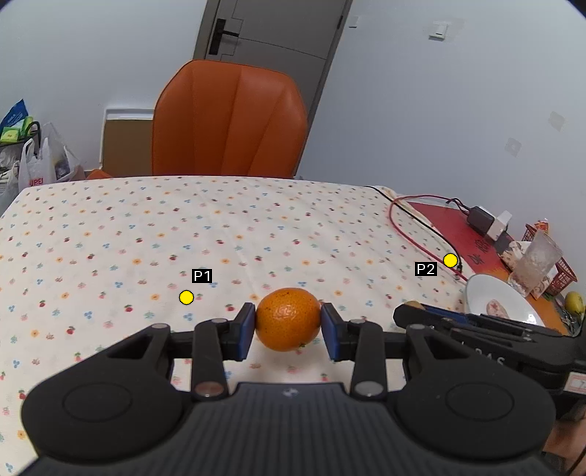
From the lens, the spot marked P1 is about 0.224 metres away.
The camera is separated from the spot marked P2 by 0.403 metres.
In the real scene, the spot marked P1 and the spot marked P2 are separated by 0.404 metres, point to point.
